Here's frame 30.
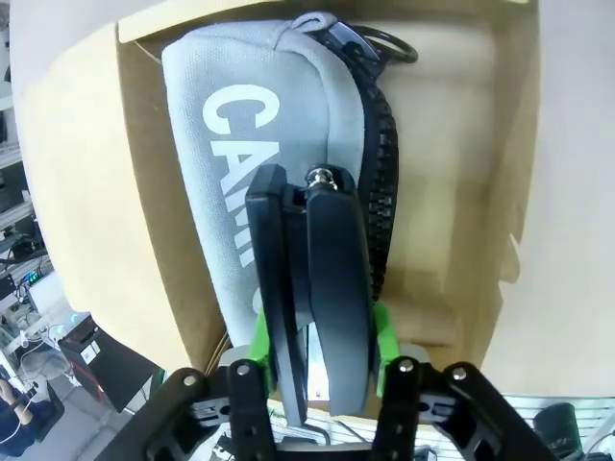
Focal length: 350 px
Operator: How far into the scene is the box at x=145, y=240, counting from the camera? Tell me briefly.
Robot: That's 18.3 centimetres.
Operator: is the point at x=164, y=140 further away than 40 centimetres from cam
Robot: no
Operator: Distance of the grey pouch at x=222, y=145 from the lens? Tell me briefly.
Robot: It's about 14.7 centimetres away.
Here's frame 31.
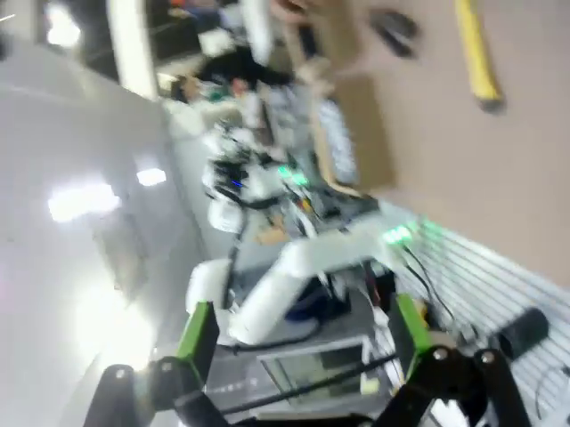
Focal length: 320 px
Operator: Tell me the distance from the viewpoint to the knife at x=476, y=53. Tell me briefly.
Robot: It's about 27.6 centimetres away.
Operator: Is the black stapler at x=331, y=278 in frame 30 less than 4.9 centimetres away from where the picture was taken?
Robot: no
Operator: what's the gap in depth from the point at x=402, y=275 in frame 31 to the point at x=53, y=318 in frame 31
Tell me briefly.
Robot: It's 57.6 centimetres farther away.
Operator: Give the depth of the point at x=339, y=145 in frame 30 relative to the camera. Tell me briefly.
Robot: I'd say 15.5 centimetres.
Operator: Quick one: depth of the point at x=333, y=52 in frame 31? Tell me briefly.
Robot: Maybe 55.9 centimetres.
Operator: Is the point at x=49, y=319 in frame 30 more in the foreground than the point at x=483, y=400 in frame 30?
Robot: no
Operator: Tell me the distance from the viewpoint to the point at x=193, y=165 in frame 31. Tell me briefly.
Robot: Roughly 602.0 centimetres.
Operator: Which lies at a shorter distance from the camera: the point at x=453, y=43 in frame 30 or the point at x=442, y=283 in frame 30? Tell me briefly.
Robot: I'd say the point at x=453, y=43 in frame 30.
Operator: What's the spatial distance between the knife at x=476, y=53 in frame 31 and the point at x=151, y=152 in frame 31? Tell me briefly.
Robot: Estimated: 510.3 centimetres.
